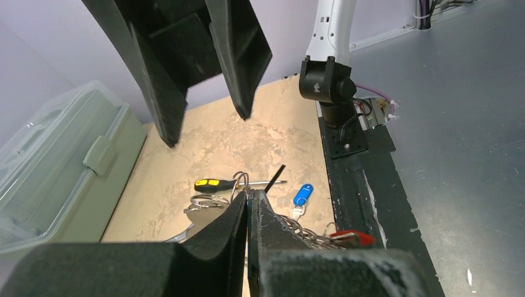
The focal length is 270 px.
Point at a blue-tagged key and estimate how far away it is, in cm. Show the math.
Location: (307, 189)
Endpoints: (297, 205), (309, 183)
Span in pixels = √((309 − 297)² + (205 − 183)²) = 25 px
True span ≈ 4.7 cm
Depth = focal length × true span ÷ span in pixels = 270 × 4.7 ÷ 25 = 50.8 cm
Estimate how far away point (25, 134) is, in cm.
62.2
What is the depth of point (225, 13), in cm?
15.3
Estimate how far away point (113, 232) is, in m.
0.598
